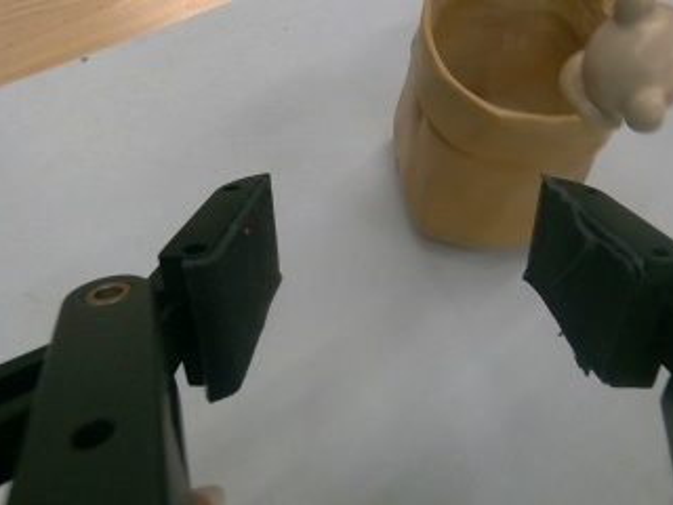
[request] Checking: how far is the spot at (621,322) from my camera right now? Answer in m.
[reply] Roughly 0.077 m.
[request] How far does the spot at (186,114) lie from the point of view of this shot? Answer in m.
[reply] The depth is 0.217 m.
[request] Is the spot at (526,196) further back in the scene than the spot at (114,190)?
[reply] no
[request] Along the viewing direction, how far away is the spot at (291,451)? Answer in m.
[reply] The spot at (291,451) sits about 0.158 m away.
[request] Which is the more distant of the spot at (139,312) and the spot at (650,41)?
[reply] The spot at (650,41) sits farther back.
